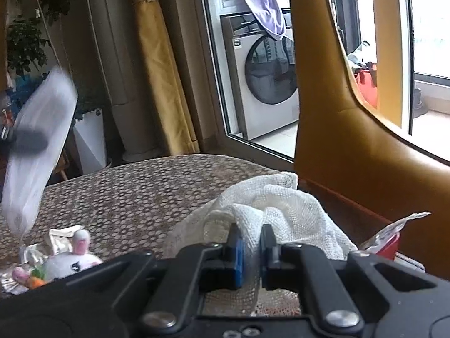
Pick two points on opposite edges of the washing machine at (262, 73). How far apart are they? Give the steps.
Actual span: about 71.8 cm
Edges: (255, 19), (271, 131)
Span in pixels = sqrt((271 - 255)^2 + (131 - 19)^2) = 113 px
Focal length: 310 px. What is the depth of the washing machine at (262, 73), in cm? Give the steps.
Distance from the camera = focal length * actual span / span in pixels = 310 * 71.8 / 113 = 197.0 cm
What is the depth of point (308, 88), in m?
0.78
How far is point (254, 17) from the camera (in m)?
1.70
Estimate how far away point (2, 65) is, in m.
1.34
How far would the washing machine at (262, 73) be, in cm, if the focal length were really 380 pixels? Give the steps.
Distance from the camera = focal length * actual span / span in pixels = 380 * 71.8 / 113 = 241.5 cm
